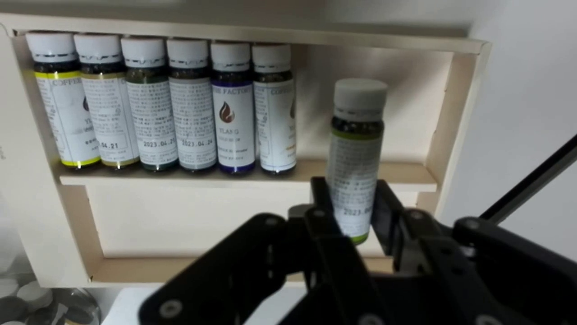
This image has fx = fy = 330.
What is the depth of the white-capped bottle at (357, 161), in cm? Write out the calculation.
Physical span ≈ 2.4 cm
Edge pixels: (328, 159), (378, 163)
Apparent span = √((378 - 328)² + (163 - 159)²) = 50 px
Depth = focal length · physical span / apparent span = 330 · 2.4 / 50 = 15.8 cm
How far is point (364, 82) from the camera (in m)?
0.153
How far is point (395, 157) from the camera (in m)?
0.234
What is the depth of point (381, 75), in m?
0.207
